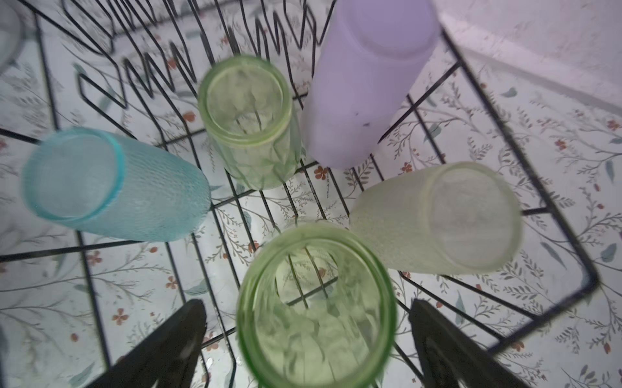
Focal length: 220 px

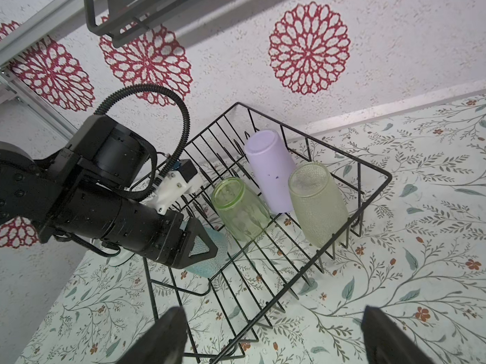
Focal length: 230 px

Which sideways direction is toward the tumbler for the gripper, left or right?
right
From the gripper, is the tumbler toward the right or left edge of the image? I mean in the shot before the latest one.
left
